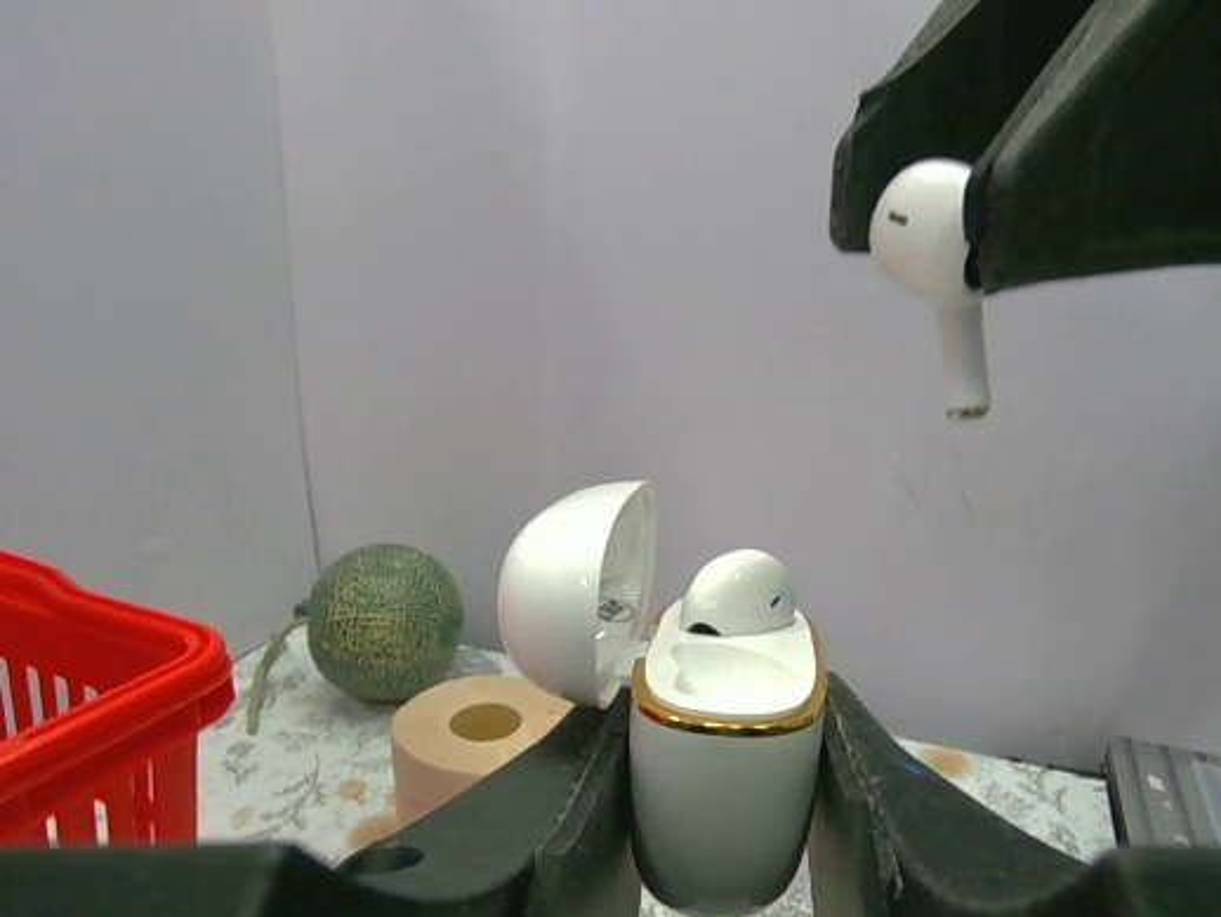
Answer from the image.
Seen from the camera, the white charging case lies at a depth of 11 centimetres.
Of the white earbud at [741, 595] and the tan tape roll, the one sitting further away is the tan tape roll.
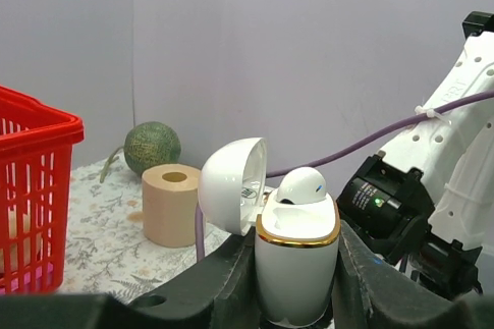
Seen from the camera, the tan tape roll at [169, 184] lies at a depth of 64 centimetres.
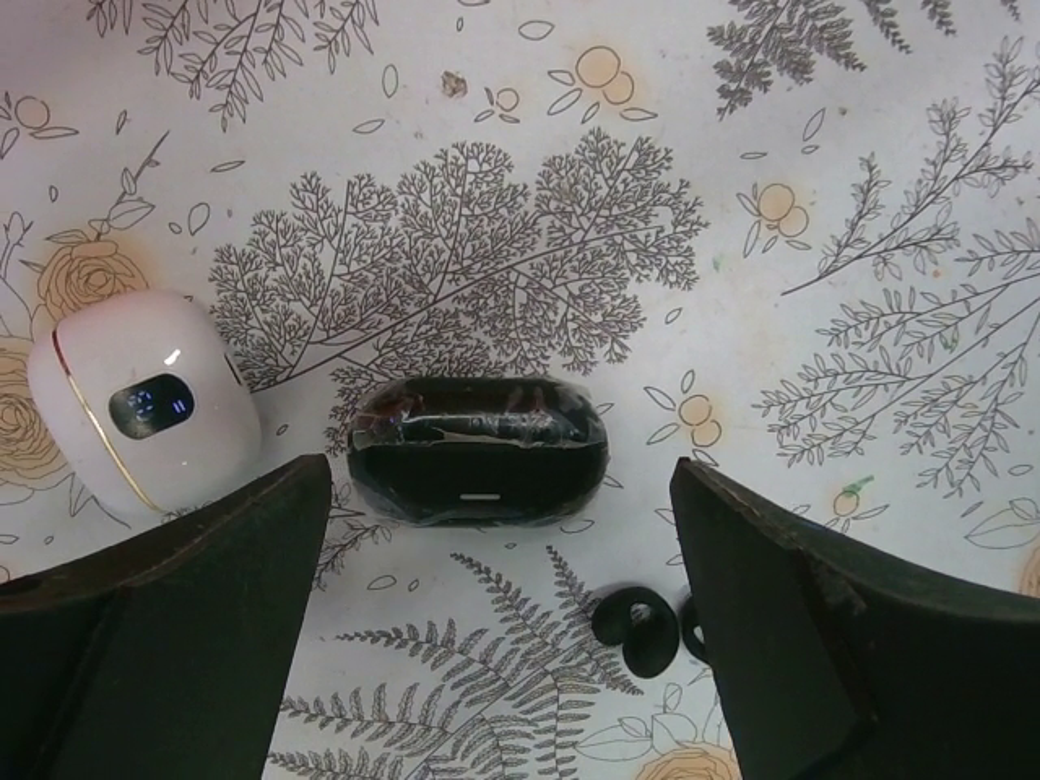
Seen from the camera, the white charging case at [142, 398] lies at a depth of 15 centimetres.
